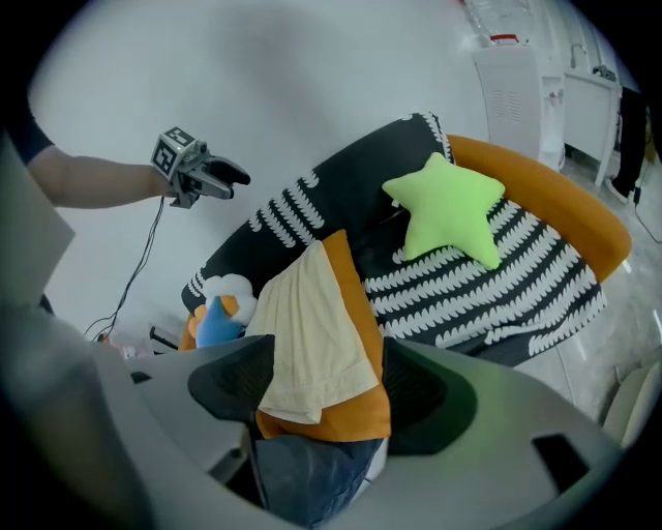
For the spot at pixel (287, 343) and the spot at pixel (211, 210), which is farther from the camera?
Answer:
The spot at pixel (211, 210) is further.
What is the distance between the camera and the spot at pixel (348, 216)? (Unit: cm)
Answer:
Estimated at 53.0 centimeters.
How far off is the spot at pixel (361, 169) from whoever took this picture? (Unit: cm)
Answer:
I'd estimate 45.6 centimeters.
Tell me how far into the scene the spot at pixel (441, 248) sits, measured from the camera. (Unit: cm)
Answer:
It's about 35.6 centimeters away.
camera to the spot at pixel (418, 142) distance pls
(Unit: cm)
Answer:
Approximately 39.9 centimeters.
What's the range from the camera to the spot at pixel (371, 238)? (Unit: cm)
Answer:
The spot at pixel (371, 238) sits about 52.6 centimeters away.
